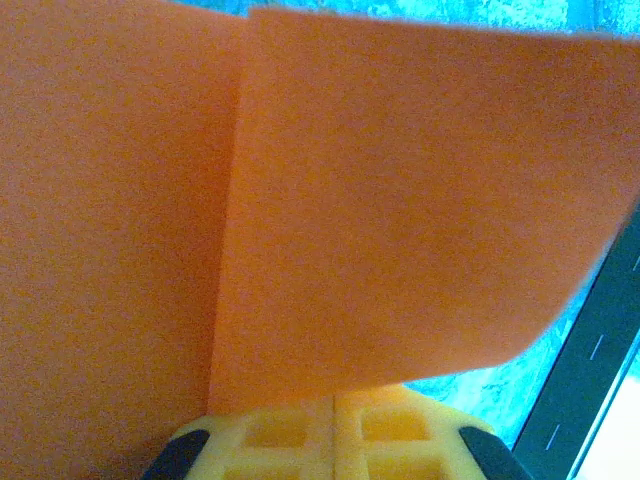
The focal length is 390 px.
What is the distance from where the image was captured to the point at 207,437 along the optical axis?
0.201 feet

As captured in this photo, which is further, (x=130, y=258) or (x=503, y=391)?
(x=503, y=391)

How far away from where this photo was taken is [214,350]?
63mm

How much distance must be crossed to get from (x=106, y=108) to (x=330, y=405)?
5.8 centimetres

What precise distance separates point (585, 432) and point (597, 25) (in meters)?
0.30

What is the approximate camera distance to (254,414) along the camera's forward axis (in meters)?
0.07

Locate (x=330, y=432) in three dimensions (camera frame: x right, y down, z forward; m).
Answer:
(0.001, 0.031, 0.062)

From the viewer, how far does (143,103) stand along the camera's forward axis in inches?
1.76

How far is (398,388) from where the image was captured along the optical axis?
76mm

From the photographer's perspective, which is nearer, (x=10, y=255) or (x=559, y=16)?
(x=10, y=255)

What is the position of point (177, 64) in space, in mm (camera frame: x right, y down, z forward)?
(-17, -21, 46)

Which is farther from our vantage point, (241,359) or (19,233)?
(241,359)

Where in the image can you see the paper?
(381, 200)

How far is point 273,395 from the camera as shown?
74 millimetres

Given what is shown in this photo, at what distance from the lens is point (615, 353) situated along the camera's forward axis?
0.998ft

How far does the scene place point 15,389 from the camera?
1.79 inches
